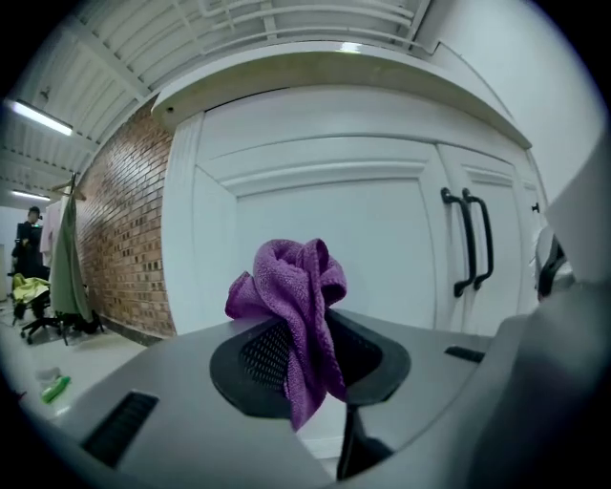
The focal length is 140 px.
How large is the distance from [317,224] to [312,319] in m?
0.076

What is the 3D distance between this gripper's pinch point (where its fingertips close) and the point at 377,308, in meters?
0.059

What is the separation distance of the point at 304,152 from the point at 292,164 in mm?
17

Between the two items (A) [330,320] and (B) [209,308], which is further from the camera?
(B) [209,308]

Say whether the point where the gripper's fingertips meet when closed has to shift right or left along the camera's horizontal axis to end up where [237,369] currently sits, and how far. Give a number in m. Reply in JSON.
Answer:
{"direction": "left", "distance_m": 0.031}

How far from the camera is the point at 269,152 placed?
124 mm

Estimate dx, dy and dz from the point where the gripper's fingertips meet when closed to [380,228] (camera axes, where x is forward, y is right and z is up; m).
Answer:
(0.013, 0.060, 0.065)

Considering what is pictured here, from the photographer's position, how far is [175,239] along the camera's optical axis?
0.121 metres

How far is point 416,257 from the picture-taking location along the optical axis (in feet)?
0.397

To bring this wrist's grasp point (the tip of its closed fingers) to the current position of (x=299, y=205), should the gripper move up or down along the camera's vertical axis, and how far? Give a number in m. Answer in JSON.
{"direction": "up", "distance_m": 0.085}

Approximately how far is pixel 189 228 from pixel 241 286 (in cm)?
8.9

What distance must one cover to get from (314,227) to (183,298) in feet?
0.503

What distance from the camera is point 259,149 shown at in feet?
0.407

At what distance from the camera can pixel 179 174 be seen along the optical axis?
0.409ft

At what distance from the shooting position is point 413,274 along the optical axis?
120 mm

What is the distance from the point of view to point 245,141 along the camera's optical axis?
125 millimetres

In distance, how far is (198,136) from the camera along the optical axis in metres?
0.127

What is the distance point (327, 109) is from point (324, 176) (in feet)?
0.286

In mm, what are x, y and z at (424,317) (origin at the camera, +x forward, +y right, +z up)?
(115, 124, -80)

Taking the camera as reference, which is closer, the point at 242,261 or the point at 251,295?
the point at 251,295

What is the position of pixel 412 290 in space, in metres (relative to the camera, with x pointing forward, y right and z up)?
(0.119, 0.105, -0.049)

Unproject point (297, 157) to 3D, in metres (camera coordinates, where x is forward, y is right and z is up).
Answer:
(0.123, -0.008, 0.079)

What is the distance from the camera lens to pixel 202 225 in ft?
0.401

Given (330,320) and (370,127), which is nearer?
(330,320)

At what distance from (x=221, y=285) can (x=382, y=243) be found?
6.02 inches
